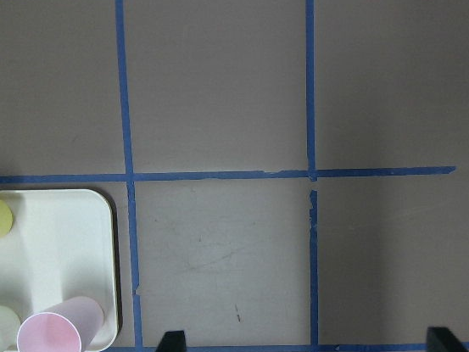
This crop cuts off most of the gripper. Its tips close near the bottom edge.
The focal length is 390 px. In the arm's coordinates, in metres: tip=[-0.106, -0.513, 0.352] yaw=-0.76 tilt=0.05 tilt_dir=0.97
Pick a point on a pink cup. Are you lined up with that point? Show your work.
Pink cup: pixel (50, 343)
Where the gripper would land: (287, 222)
Error right in the image ≈ -0.286 m
Error up in the image ≈ -0.133 m
Image right, in the arm's axes = (cos(yaw), sin(yaw)) = (cos(-0.76), sin(-0.76)) = (0.725, -0.689)
Image up, in the arm's axes = (-sin(yaw), cos(yaw)) = (0.689, 0.725)
Move = error right · image right + error up · image up = -0.286 · (0.725, -0.689) + (-0.133) · (0.689, 0.725) = (-0.299, 0.101) m
Target = tip + move = (-0.106, -0.513) + (-0.299, 0.101) = (-0.405, -0.412) m
Length of the move = √((-0.299)² + 0.101²) = 0.316 m
Lined up (within 0.02 m)? 0.316 ≥ 0.02, so no
